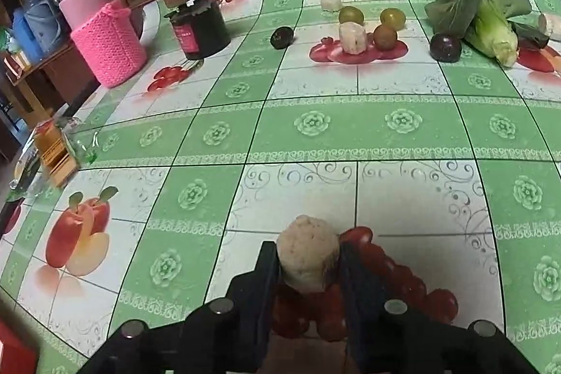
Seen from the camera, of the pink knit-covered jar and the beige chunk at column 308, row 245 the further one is the pink knit-covered jar.
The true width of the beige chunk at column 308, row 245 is 2.3 cm.
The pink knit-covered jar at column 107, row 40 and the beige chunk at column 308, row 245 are 34.7 cm apart.
